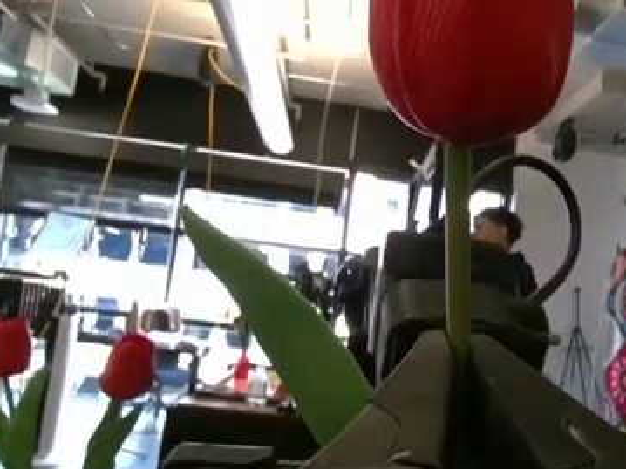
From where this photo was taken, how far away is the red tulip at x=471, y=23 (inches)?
3.4 inches
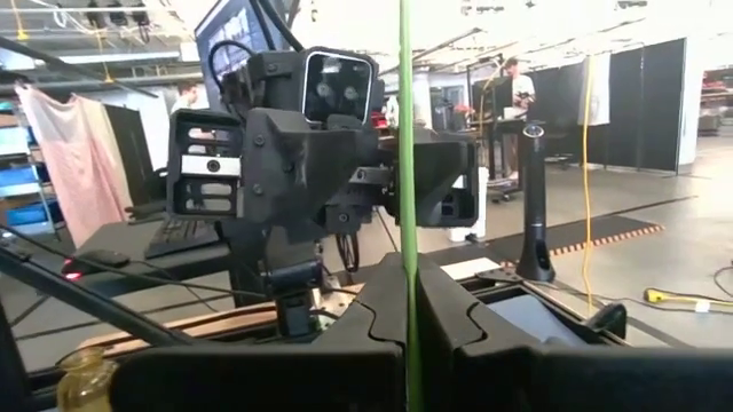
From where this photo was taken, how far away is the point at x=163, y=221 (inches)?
44.5 inches
